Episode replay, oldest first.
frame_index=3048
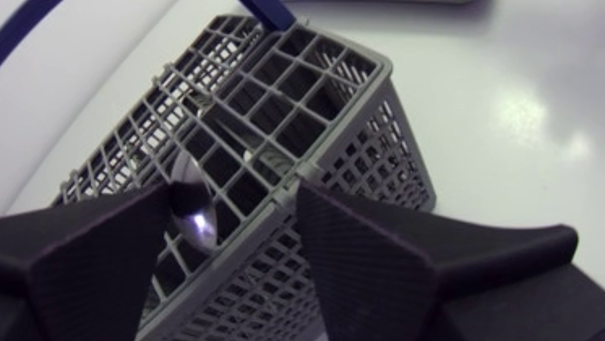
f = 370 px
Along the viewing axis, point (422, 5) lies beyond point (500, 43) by 62 millimeters.
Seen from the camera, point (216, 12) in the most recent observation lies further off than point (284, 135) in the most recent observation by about 382 millimeters.
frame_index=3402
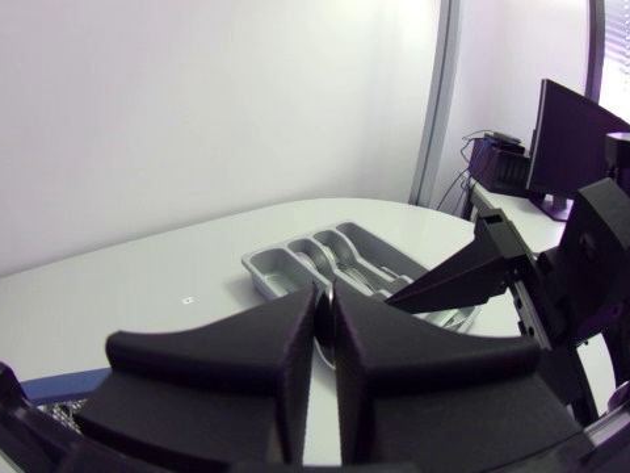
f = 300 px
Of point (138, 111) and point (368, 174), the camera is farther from point (368, 174).
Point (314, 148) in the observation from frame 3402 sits 868 millimeters from the camera.
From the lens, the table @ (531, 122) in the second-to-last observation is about 207 millimeters away.
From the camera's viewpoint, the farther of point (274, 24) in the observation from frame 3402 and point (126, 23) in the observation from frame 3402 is point (274, 24) in the observation from frame 3402.
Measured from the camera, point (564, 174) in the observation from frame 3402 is 874 millimeters away.
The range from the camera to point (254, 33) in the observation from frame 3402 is 591 millimeters.
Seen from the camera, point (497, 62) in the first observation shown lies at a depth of 240 millimeters.
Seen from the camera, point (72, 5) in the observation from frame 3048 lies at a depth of 540 millimeters.
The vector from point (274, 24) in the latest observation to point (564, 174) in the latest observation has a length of 1194 millimeters.
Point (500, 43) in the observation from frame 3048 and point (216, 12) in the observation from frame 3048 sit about 433 millimeters from each other.
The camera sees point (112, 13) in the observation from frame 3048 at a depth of 601 millimeters.
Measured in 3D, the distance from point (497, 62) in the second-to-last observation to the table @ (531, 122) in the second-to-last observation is 59 millimeters.
